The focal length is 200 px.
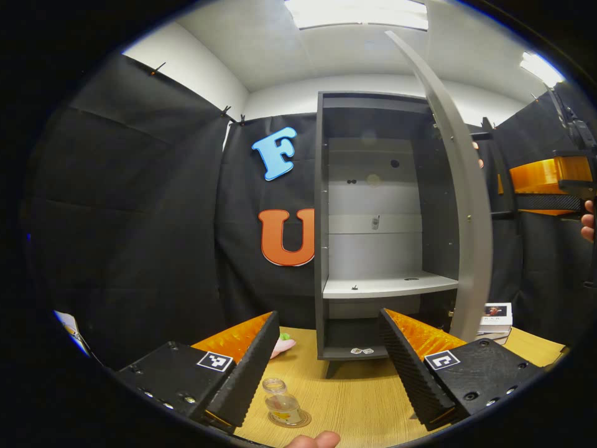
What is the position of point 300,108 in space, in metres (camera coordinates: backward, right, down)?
(-1.287, -0.024, -0.993)

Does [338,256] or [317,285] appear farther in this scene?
[338,256]

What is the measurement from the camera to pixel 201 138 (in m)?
0.82

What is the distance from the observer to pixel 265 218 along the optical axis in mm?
869

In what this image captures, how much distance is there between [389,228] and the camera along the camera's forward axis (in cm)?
59.9

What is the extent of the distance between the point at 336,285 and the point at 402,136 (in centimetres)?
60.3

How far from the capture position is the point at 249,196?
3.006 ft

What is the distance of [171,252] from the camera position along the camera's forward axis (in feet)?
2.35

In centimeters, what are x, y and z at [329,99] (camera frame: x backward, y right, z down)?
(-45.7, 7.1, -40.1)

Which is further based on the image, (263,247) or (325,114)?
(263,247)

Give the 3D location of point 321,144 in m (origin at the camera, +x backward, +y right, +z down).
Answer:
(-0.412, 0.046, -0.201)

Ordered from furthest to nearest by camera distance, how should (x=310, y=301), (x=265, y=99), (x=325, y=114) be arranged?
(x=265, y=99)
(x=310, y=301)
(x=325, y=114)

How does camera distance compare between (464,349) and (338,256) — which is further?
(338,256)

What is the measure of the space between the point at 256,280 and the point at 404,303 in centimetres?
60.7

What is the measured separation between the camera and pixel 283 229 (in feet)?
2.75

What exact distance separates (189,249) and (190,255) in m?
0.03

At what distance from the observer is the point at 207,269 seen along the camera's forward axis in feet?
2.79

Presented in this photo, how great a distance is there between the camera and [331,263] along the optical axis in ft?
2.07

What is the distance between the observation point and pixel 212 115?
0.83 m

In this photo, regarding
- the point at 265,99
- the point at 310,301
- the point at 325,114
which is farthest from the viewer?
the point at 265,99

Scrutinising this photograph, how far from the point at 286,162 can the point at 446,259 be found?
0.80 m

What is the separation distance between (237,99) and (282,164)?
1.13m

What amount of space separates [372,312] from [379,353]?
242mm
